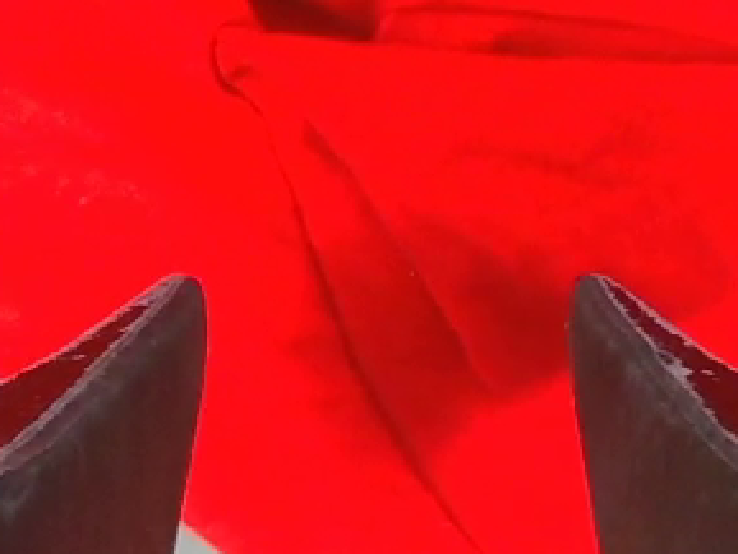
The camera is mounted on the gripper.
The spot at pixel (603, 524) has a depth from the camera of 5.1 inches.
The spot at pixel (583, 65) and the spot at pixel (402, 220) sit about 1.7 inches from each other.
The vector from the spot at pixel (320, 187) to the spot at pixel (343, 126) has a length of 0.5 inches.
